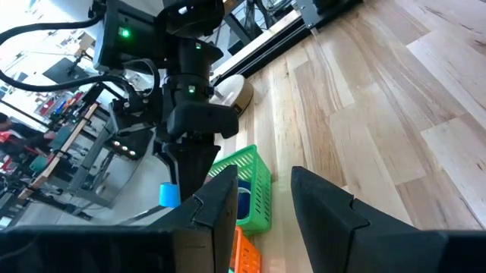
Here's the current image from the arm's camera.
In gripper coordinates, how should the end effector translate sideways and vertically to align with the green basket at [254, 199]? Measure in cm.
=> Right: 0.1 cm; down: 11.4 cm
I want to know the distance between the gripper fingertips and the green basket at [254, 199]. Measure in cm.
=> Around 19.4 cm
